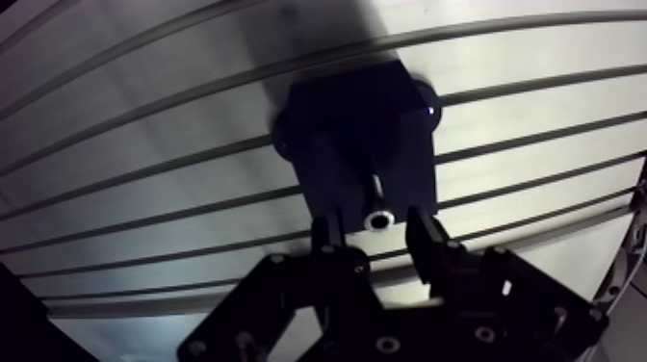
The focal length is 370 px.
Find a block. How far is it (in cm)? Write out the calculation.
Position in the image: (337, 125)
Endpoints: (292, 164), (433, 132)
Span in the image = √((433 − 292)² + (164 − 132)²) = 145 px
Actual span ≈ 7.5 cm
Depth = focal length × actual span / span in the image = 370 × 7.5 / 145 = 19.1 cm
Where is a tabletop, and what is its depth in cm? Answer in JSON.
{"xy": [539, 125], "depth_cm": 25.1}
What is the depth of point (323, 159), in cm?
18.7
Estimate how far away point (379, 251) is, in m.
0.340
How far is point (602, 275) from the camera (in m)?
0.368
